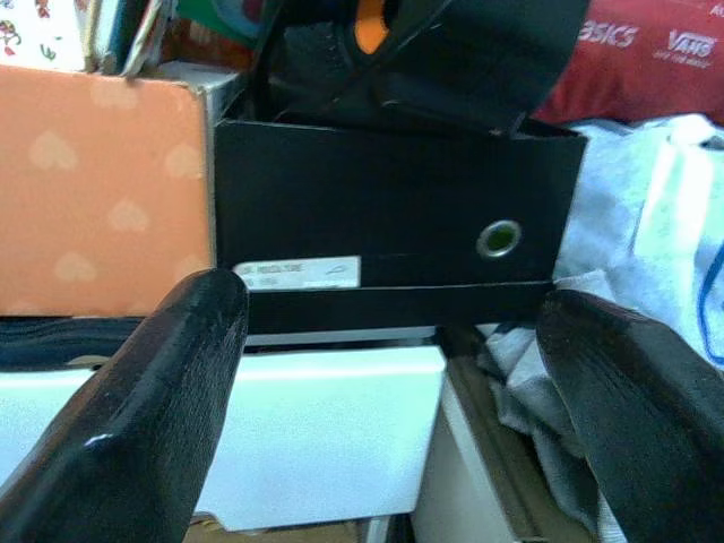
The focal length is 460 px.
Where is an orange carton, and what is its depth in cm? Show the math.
Location: (102, 191)
Endpoints: (106, 76), (106, 316)
Apparent size = 316 - 76 = 240 px
Actual size ≈ 12.7 cm
Distance from the camera = focal length × actual size / apparent size = 460 × 12.7 / 240 = 24.3 cm
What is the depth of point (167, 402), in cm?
6.1
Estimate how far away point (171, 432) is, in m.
0.062
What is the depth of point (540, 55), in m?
0.197
